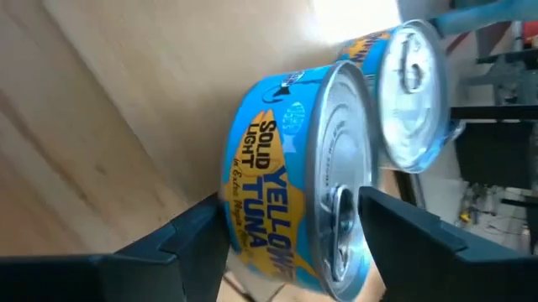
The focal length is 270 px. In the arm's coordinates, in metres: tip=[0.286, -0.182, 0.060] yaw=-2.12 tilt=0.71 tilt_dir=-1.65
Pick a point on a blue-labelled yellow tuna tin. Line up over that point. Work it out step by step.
Blue-labelled yellow tuna tin: at (299, 171)
Going straight down, the gripper lands at: (300, 198)
Error right in the picture ≈ -0.025 m
Error up in the picture ≈ 0.015 m
Picture right, in the arm's axes = (cos(yaw), sin(yaw)) = (cos(-2.12), sin(-2.12)) = (-0.522, -0.853)
Picture up, in the arm's axes = (-sin(yaw), cos(yaw)) = (0.853, -0.522)
Move = error right * picture right + error up * picture up = -0.025 * (-0.522, -0.853) + 0.015 * (0.853, -0.522) = (0.026, 0.013) m
Target = tip + move = (0.286, -0.182) + (0.026, 0.013) = (0.312, -0.169) m
Distance to move = sqrt(0.026^2 + 0.013^2) = 0.029 m
Already lined up (within 0.02 m)? 0.029 >= 0.02, so no
